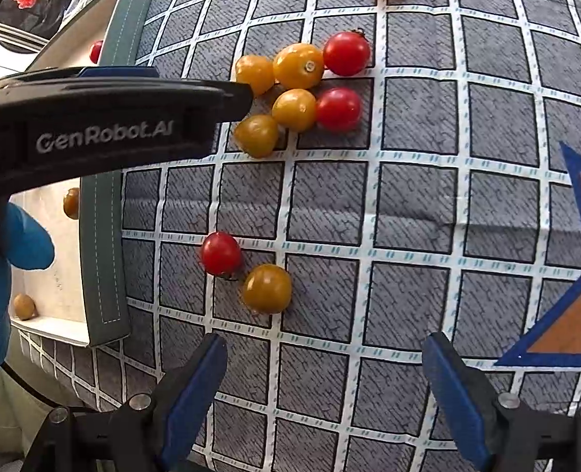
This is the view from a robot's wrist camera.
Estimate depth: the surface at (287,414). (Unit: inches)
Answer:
6 in.
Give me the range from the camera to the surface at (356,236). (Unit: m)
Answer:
0.14 m.
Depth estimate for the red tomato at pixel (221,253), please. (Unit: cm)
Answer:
16 cm.
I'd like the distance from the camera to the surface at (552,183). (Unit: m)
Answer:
0.11 m.
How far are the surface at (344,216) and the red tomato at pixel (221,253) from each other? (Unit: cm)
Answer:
6 cm.
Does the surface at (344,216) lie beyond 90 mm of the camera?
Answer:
Yep.
